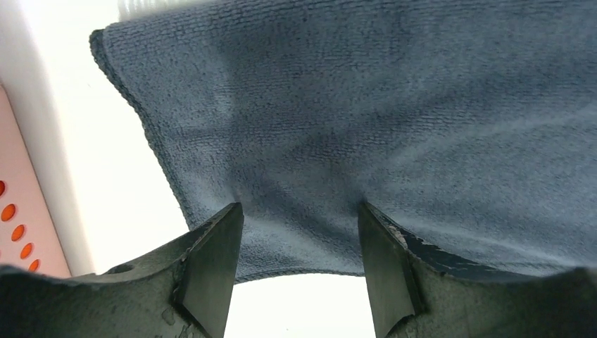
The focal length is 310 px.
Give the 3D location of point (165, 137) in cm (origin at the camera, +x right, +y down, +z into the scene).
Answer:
(-6.2, -1.4, 13.6)

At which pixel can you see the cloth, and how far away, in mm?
(352, 141), 130 mm

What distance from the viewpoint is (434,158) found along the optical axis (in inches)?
5.13

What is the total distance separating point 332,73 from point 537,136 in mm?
85

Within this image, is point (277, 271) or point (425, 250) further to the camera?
point (277, 271)

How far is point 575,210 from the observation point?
0.135m

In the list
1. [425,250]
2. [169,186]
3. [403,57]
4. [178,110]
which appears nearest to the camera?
[425,250]

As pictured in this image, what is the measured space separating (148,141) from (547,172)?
0.570 ft

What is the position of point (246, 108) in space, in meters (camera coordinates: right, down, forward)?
(-0.024, -0.026, 0.127)

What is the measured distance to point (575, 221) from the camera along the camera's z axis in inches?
5.46

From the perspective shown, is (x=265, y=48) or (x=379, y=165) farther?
(x=379, y=165)

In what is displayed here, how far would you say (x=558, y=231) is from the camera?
14.3 cm

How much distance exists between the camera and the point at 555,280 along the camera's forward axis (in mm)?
37

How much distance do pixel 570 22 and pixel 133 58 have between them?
0.149 m

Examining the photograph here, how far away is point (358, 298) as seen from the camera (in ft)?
0.656

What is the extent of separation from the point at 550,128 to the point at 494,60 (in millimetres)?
39

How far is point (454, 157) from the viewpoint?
0.129 meters

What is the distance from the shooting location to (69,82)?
130 mm
